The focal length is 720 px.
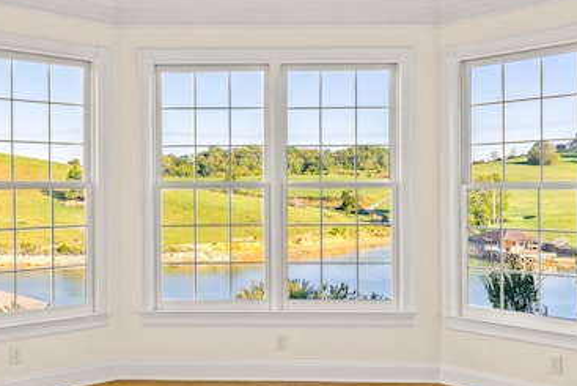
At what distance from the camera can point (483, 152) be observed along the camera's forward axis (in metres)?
5.00

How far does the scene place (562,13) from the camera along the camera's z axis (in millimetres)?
4588

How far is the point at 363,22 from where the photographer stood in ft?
16.8

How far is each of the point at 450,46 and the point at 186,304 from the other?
261cm

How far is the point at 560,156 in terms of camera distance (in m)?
4.64

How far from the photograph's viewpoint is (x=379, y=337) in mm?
5178

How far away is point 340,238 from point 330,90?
1.07 metres

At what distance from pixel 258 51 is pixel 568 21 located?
2.03 m

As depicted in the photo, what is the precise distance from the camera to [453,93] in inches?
199

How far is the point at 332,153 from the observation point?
523 centimetres

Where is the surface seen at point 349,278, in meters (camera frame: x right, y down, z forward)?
(0.44, 0.61, 5.23)

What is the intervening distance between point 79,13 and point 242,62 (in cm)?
117

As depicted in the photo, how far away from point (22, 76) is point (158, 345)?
82.5 inches

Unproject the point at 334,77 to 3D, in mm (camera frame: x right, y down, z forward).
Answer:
(326, -827, 5215)

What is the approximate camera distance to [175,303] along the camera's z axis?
5184 mm

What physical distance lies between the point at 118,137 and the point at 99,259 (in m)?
0.87

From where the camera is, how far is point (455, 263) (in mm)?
5081

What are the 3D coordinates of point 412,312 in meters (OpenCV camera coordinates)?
(0.88, 0.85, 5.16)
